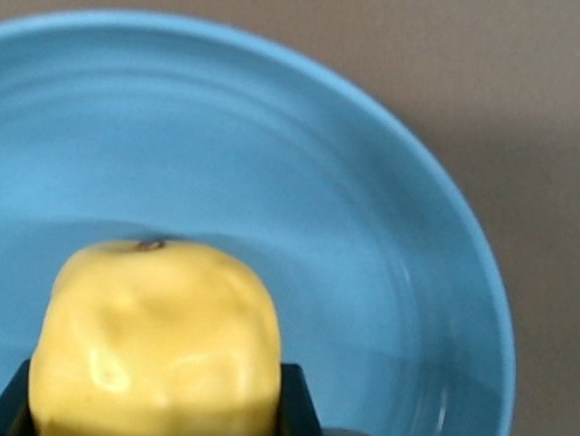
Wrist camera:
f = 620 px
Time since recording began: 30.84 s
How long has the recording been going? The recording has been going for 30.84 s.
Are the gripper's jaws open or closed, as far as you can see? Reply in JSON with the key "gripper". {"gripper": "open"}
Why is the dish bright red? It isn't red; it's blue.
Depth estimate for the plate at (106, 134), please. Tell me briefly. Close to 15.4 cm.
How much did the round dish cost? Can't tell from the photo.
